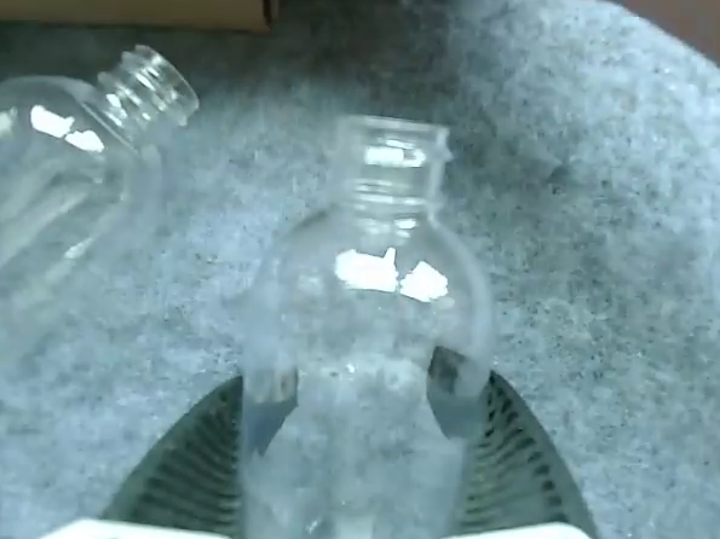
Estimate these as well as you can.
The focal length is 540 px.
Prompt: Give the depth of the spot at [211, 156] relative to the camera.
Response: 147 mm

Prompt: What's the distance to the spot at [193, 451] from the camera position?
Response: 104 mm

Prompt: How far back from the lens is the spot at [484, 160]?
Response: 154 mm

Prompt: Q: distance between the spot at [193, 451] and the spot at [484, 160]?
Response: 106 mm

